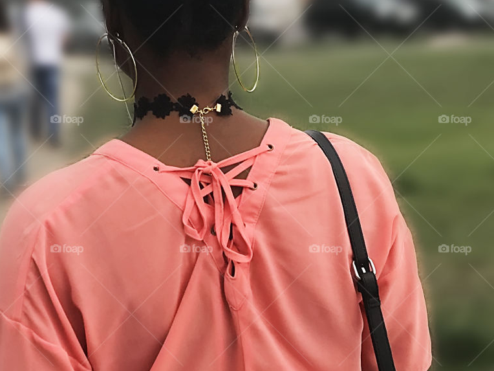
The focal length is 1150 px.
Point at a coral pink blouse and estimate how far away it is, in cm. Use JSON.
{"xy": [194, 317], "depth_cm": 111.7}
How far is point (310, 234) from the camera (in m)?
1.15
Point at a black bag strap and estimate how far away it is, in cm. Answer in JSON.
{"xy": [372, 309], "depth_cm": 118.3}
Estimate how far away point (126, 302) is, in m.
1.11
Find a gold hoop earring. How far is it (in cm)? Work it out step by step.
Location: (116, 65)
Edge pixels: (107, 33), (125, 101)
Size in pixels = sqrt((125 - 107)^2 + (101 - 33)^2) = 70 px
Real size ≈ 7.2 cm
Distance from the camera = focal length * real size / size in pixels = 1150 * 7.2 / 70 = 118.3 cm
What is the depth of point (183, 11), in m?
1.11
